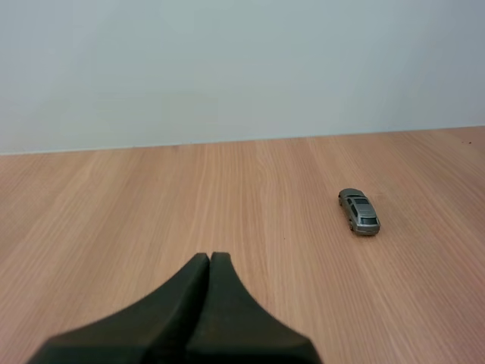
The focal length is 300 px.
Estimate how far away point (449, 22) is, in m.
0.395
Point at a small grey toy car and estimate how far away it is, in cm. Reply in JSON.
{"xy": [358, 211], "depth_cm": 30.0}
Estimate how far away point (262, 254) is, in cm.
28.7
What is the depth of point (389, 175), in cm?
38.5
